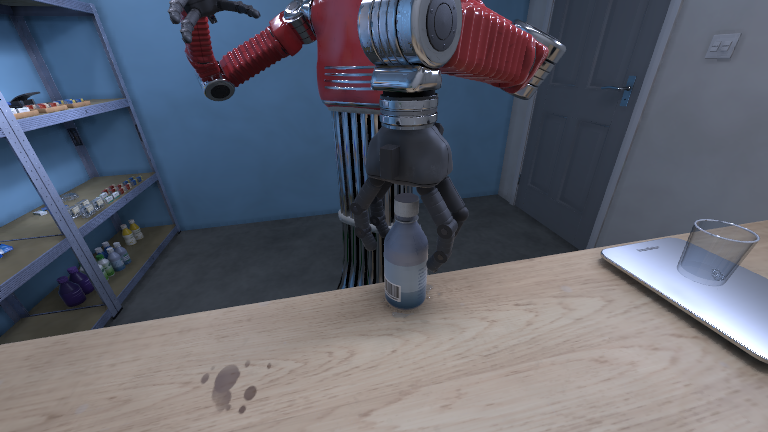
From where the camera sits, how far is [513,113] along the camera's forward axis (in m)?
2.548

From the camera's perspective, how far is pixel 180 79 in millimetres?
1967

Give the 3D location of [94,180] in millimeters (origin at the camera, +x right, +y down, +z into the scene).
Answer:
(-1960, -240, 2036)

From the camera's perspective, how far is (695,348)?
0.343m

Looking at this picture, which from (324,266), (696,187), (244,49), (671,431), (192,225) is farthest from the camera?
(192,225)

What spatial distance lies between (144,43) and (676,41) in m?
2.853

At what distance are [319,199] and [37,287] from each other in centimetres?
169.5

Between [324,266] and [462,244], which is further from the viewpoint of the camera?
[462,244]

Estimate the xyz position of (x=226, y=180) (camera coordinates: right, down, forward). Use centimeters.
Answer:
(-121.2, -27.3, 231.4)

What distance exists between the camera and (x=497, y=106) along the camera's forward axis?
252.3 cm

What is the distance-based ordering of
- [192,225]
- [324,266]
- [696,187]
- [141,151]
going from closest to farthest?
1. [696,187]
2. [324,266]
3. [141,151]
4. [192,225]

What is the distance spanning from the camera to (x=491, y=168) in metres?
2.779

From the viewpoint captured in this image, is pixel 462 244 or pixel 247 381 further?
pixel 462 244

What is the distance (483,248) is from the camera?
2097mm

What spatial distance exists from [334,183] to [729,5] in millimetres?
2285

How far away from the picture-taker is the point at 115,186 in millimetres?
1879

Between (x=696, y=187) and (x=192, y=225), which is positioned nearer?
(x=696, y=187)

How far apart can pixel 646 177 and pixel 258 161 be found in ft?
8.034

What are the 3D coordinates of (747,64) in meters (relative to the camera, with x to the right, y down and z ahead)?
(1.393, -0.581, 1.153)

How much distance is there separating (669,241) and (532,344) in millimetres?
361

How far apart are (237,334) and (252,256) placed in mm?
1848

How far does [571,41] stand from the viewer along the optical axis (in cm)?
191.3

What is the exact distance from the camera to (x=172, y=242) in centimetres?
225.8
